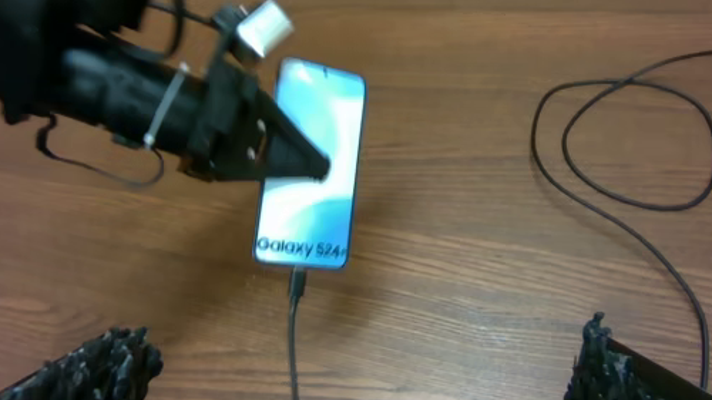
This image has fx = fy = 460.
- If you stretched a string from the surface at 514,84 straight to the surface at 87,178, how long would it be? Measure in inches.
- Best guess: 23.9 inches.
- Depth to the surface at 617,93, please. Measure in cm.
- It's 55.9 centimetres away.
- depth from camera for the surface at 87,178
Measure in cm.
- The camera is 66.2 centimetres from the surface at 87,178.
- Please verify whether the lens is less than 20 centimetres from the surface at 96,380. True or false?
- True
